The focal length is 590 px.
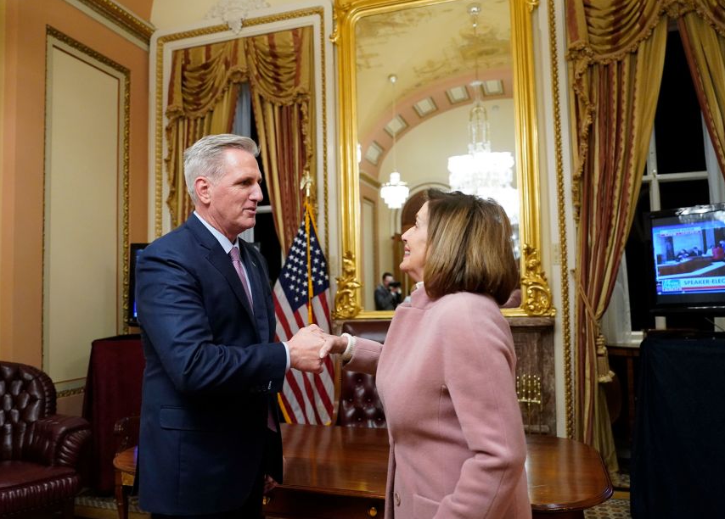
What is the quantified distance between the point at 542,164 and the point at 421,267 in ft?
10.1

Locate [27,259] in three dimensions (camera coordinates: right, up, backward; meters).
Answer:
(-2.33, 0.00, -4.09)

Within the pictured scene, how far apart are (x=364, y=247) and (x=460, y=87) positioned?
1.45 metres

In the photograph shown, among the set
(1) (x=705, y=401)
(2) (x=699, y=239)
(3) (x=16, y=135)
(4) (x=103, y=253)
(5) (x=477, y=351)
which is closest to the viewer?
(5) (x=477, y=351)

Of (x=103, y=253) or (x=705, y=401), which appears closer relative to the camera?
(x=705, y=401)

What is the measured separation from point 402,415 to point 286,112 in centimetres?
403

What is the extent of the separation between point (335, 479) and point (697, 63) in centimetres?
369

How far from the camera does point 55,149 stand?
14.4 feet

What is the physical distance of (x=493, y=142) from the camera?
4.44 metres

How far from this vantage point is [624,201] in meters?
4.07

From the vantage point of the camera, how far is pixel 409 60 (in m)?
4.76

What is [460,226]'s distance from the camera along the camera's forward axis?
1348 mm

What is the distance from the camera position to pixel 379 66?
15.7 feet

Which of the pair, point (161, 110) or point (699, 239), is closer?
point (699, 239)

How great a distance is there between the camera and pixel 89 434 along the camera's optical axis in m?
3.50

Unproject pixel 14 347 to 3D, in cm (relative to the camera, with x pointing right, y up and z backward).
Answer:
(-234, -59, -397)

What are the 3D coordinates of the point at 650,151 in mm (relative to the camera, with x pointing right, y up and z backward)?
(2274, 854, -4638)

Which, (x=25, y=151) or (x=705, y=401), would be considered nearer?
(x=705, y=401)

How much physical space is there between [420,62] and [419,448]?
3.96m

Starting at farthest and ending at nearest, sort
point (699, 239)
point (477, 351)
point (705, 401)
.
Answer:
point (699, 239)
point (705, 401)
point (477, 351)

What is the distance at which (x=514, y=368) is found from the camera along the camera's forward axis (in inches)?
52.0

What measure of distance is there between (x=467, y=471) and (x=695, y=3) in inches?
162

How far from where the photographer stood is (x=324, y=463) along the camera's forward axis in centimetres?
226
